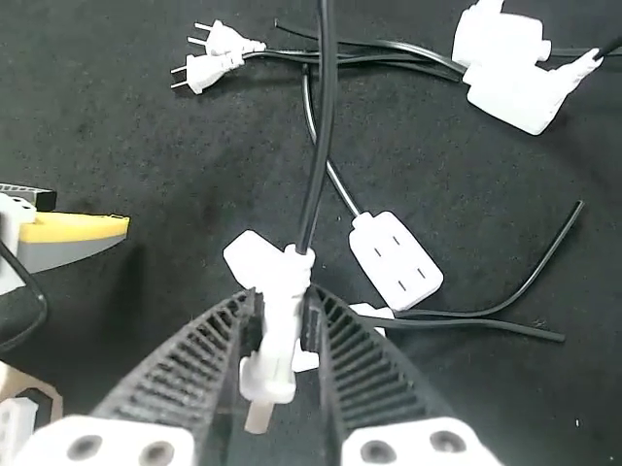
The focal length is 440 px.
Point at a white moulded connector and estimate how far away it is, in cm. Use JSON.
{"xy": [491, 34], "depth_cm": 25.9}
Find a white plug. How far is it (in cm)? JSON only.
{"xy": [224, 41], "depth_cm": 29.4}
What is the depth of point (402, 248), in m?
0.230
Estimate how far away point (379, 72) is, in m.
0.284
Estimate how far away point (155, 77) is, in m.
0.305
